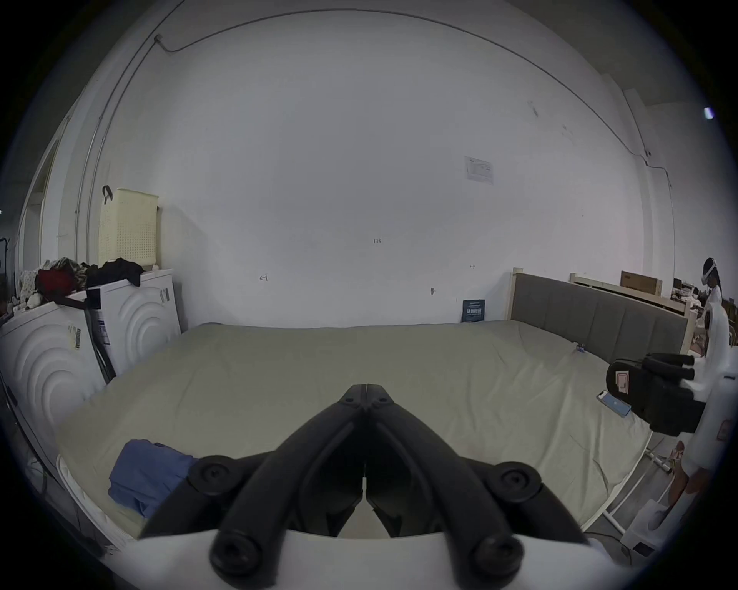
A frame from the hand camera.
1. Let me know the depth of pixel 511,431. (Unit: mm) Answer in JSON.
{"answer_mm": 388}
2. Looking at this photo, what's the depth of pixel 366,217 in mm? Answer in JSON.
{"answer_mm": 1128}
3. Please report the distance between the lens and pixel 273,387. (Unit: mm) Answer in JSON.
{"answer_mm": 574}
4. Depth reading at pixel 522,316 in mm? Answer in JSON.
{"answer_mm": 1131}
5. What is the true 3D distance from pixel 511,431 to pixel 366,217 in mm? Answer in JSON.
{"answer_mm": 1117}
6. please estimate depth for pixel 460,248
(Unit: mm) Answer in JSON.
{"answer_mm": 1222}
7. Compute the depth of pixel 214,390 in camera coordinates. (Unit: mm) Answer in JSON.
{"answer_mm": 509}
